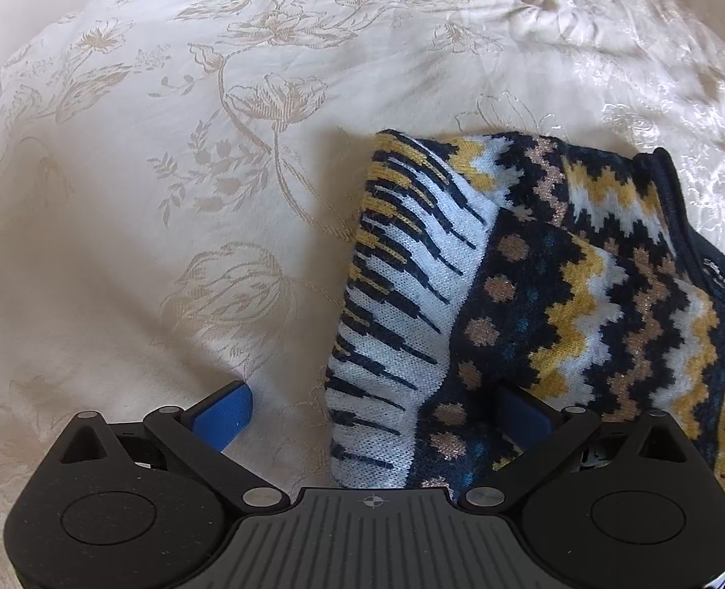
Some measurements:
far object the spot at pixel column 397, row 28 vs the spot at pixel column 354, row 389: spot at pixel column 397, row 28
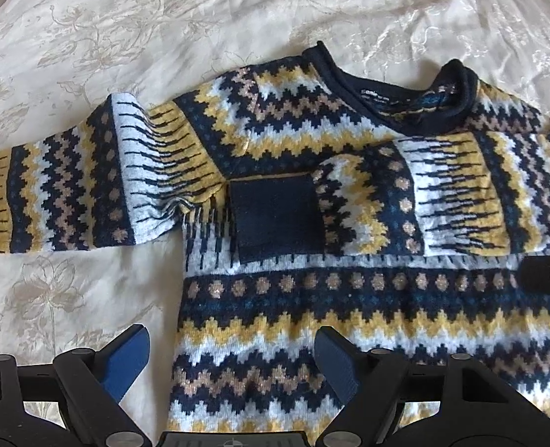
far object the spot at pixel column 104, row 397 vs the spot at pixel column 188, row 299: spot at pixel column 188, row 299
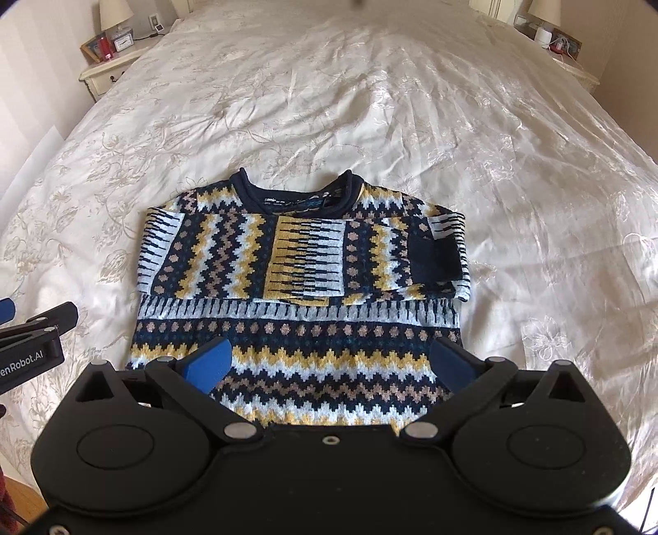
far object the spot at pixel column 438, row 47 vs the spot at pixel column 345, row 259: spot at pixel column 438, row 47
